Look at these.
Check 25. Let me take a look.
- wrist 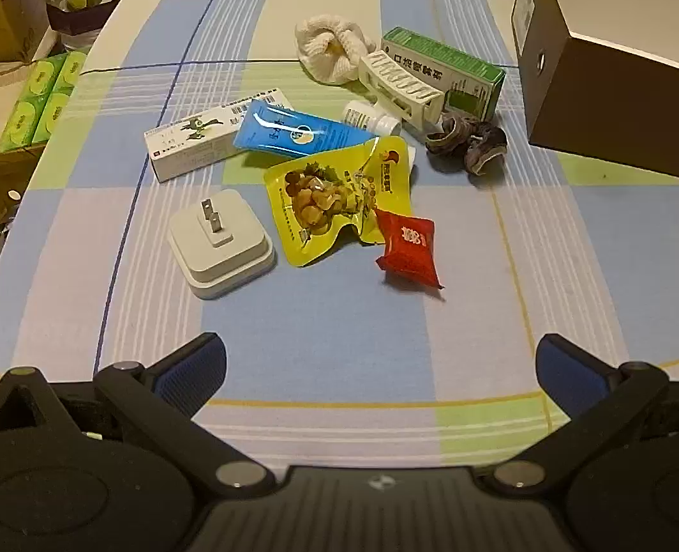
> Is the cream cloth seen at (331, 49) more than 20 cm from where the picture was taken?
Yes.
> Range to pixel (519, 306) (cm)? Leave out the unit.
31.5
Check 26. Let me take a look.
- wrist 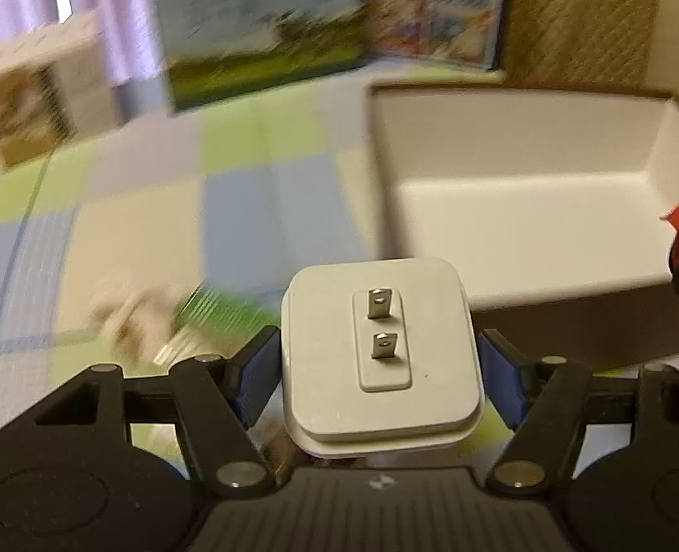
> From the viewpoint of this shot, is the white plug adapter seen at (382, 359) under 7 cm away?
No.
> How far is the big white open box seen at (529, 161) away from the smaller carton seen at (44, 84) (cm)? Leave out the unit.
56.8
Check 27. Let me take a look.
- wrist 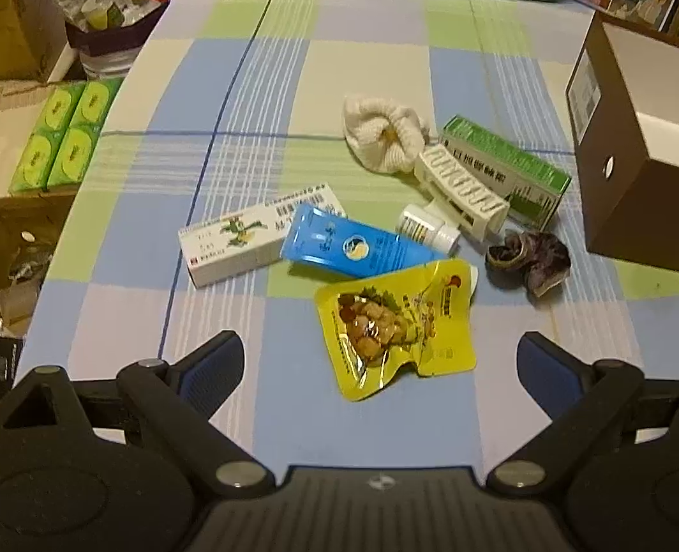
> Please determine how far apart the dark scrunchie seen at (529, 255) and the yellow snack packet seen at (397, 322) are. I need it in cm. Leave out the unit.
10.8
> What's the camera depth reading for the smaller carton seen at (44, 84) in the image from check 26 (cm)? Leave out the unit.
46.0
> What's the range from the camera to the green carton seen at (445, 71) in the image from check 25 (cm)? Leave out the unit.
37.6
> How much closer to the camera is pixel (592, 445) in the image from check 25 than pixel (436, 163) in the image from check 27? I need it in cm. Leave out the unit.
30.1
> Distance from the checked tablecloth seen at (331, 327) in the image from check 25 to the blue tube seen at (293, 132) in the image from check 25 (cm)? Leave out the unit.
15.8
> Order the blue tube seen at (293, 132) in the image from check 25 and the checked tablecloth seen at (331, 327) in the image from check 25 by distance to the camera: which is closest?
checked tablecloth
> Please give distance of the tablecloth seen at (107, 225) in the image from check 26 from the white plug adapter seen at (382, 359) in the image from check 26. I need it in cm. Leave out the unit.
40.5
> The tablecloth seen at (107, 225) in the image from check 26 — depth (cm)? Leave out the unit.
44.5
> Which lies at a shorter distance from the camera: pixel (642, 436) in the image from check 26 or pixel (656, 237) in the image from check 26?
pixel (642, 436) in the image from check 26
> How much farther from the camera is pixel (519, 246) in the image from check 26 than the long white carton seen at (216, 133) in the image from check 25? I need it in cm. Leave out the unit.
5.4
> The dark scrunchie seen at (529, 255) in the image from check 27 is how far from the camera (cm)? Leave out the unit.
32.5
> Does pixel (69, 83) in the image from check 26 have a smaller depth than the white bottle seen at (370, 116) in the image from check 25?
No.
